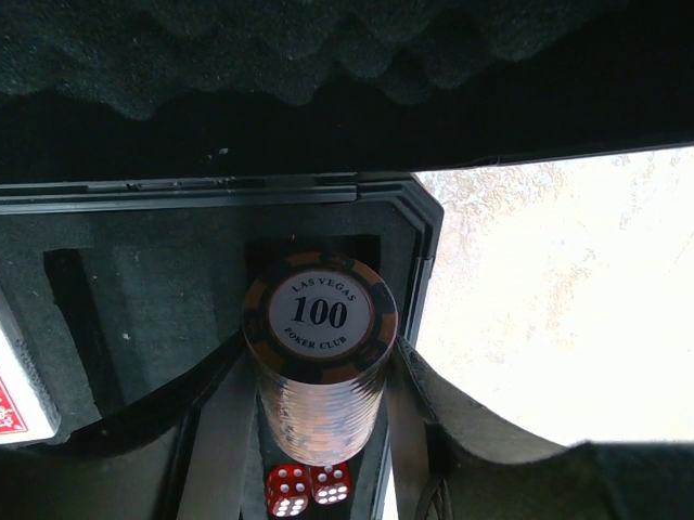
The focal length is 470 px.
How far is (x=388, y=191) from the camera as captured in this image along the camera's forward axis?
12.8 cm

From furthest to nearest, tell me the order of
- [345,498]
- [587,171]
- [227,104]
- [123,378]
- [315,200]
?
1. [345,498]
2. [587,171]
3. [123,378]
4. [315,200]
5. [227,104]

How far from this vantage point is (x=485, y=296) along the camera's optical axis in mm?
234

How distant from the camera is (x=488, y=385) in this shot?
276 millimetres

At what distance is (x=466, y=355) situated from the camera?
25.7 cm

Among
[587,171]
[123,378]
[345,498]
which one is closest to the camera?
[123,378]

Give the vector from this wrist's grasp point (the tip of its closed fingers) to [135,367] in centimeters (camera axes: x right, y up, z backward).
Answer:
(-7.1, -1.5, -2.4)

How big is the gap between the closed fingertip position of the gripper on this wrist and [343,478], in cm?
10.6

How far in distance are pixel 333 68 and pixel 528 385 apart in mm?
246

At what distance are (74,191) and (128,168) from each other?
1.7cm

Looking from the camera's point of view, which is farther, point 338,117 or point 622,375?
point 622,375

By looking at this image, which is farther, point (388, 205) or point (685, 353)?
point (685, 353)

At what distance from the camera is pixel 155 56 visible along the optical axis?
86 mm

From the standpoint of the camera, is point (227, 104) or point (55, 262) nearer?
point (227, 104)

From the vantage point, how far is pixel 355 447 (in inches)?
5.77

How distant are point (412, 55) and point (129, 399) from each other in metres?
0.16

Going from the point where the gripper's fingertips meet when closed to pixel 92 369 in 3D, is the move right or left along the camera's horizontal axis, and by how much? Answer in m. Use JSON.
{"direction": "left", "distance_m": 0.074}

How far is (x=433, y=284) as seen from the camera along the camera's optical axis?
0.22 meters

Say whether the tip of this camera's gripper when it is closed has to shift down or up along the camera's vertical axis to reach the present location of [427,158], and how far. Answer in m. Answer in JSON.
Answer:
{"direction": "up", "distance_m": 0.050}

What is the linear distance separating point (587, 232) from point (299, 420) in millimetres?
171

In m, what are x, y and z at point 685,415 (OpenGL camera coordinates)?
(0.254, -0.117, -0.347)

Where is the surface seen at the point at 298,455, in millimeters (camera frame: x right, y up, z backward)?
(-15, -61, -145)

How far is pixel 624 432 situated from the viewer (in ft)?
1.12

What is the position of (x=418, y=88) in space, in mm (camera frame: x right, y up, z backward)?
(15, 37, -101)

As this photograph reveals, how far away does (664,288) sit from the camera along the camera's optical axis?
0.26 m

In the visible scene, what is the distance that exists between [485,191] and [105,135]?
14.7 cm

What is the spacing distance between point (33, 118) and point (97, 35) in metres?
0.03
